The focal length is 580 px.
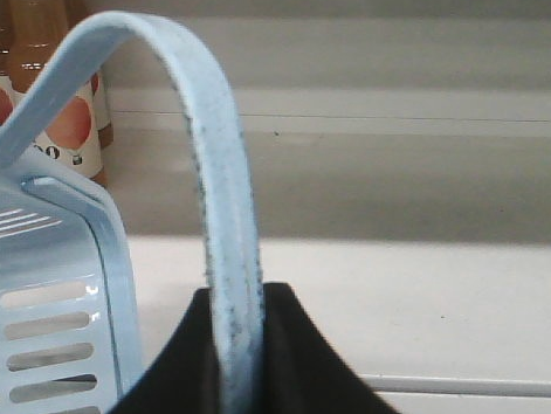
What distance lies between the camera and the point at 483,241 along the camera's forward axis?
18.63 inches

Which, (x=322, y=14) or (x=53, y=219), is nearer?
(x=53, y=219)

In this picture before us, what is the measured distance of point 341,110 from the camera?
24.85 inches

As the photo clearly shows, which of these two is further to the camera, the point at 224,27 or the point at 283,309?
the point at 224,27

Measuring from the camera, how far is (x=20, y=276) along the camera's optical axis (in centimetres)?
26.2

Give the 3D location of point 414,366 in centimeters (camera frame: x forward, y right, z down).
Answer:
(35.6, 8.2, 9.5)

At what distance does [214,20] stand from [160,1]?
5.8cm

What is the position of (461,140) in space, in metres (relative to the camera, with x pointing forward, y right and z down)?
(0.634, 0.200, -0.072)

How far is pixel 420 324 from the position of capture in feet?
1.263

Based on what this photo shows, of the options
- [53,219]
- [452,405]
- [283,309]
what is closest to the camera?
[283,309]

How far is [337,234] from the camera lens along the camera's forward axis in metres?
0.466

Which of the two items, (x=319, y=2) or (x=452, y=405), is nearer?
(x=452, y=405)

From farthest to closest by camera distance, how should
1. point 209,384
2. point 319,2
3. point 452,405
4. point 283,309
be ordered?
point 319,2 > point 452,405 > point 283,309 > point 209,384

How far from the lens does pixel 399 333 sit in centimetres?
37.7

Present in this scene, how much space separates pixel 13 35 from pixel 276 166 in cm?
25.9

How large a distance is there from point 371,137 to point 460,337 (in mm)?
290

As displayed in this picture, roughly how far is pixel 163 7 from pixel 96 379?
413mm

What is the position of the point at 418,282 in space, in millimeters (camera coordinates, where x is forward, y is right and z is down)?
(421, 101, 53)

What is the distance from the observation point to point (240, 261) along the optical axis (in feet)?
0.289

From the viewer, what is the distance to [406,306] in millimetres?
398

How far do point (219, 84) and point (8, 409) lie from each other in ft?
0.842

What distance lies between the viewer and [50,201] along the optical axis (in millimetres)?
210

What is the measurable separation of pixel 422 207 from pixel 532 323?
0.144 meters
